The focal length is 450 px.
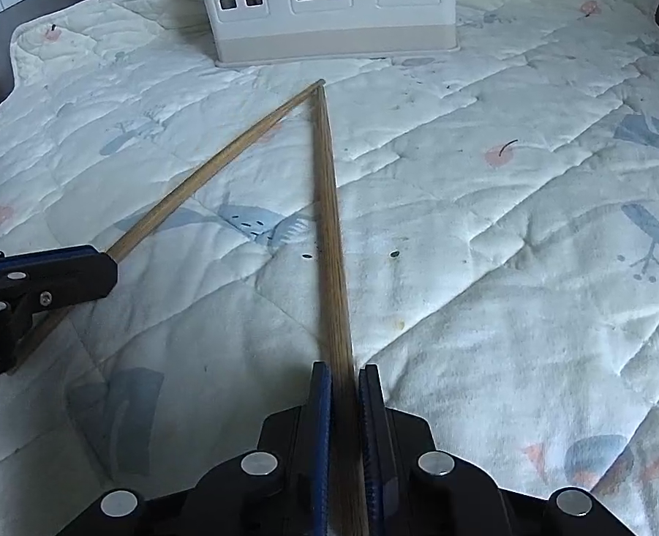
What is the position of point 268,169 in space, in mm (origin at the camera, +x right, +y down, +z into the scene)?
(-29, -47, 211)

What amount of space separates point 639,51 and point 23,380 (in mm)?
467

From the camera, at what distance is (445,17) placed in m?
0.28

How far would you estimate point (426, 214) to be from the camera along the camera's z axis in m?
0.17

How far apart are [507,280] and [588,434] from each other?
0.197 ft

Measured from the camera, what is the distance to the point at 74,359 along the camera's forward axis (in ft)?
0.49

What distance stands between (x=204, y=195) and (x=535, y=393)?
0.538 ft

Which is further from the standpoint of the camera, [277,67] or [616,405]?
[277,67]

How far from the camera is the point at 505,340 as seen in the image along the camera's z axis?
13.0cm

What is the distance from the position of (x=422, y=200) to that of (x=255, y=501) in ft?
0.46

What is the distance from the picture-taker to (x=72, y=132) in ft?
0.97

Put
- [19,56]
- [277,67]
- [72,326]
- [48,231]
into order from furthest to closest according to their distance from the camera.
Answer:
[19,56] → [277,67] → [48,231] → [72,326]

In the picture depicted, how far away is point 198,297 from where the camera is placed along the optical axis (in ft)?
0.53

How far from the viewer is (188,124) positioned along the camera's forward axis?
10.36 inches

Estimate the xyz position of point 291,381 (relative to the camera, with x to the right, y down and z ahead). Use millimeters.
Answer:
(-11, 34, 133)

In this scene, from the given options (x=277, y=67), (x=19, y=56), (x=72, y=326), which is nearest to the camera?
(x=72, y=326)

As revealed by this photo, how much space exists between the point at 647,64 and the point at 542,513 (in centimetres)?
35.7

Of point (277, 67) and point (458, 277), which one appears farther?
point (277, 67)

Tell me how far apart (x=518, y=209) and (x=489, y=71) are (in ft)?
0.48

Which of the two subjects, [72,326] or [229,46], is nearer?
[72,326]

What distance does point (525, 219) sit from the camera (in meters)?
0.17

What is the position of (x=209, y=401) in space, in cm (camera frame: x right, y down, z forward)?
(-3.7, 4.1, 13.1)

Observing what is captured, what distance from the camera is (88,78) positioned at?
391 mm
